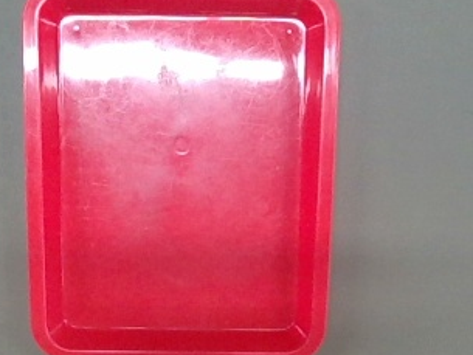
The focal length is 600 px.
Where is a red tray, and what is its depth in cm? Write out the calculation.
Pixel: (180, 98)
Endpoints: (28, 169), (331, 173)
Apparent size = sqrt((331 - 28)^2 + (173 - 169)^2) = 303 px
Actual size: about 26.2 cm
Depth = focal length * actual size / apparent size = 600 * 26.2 / 303 = 51.9 cm
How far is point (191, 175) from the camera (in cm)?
54.6
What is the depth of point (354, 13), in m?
0.526
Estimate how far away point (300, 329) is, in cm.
55.7
